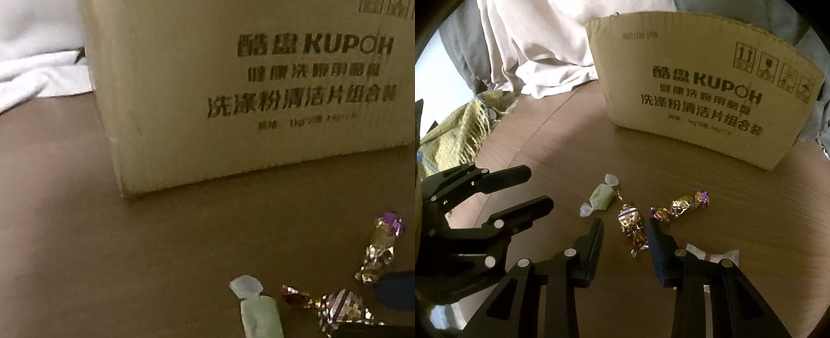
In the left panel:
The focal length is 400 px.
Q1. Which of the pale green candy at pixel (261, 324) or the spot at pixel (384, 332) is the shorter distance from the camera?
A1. The spot at pixel (384, 332), it seems.

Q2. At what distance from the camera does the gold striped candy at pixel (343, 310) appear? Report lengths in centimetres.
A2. Roughly 15.9 centimetres from the viewpoint.

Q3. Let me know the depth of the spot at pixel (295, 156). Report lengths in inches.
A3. Close to 9.9 inches.

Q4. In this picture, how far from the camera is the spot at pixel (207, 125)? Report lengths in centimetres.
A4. I'd estimate 21.3 centimetres.

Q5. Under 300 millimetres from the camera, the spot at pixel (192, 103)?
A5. Yep

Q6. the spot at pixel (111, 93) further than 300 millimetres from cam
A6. Nope

